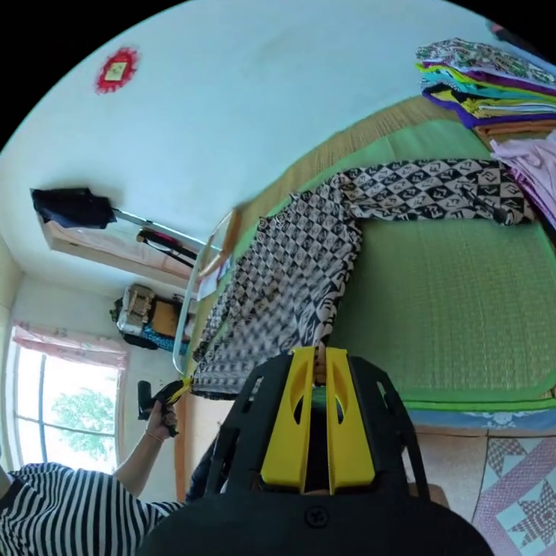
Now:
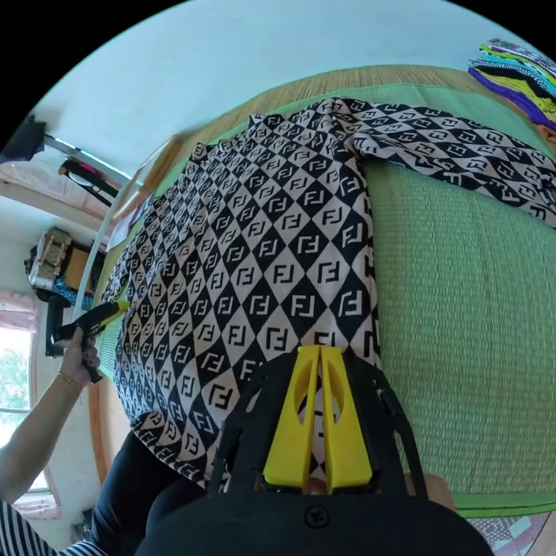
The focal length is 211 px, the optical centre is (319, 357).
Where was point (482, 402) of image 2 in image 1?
[425, 327]
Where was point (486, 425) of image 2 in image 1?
[430, 337]
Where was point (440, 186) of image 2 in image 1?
[400, 225]
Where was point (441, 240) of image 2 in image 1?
[398, 256]
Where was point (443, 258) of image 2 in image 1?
[399, 265]
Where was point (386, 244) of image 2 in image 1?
[373, 267]
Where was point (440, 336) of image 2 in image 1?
[400, 302]
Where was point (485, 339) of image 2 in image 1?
[422, 297]
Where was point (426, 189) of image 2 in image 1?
[391, 230]
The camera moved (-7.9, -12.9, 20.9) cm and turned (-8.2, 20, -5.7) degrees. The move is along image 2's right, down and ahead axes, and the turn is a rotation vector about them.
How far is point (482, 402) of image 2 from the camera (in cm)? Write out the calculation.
Same point in image 1: (425, 327)
Lens distortion: too large to triangulate
Estimated depth ~ 15.1 cm
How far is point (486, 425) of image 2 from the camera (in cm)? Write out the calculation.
Same point in image 1: (430, 337)
Lens distortion: too large to triangulate
Estimated depth ~ 14.7 cm
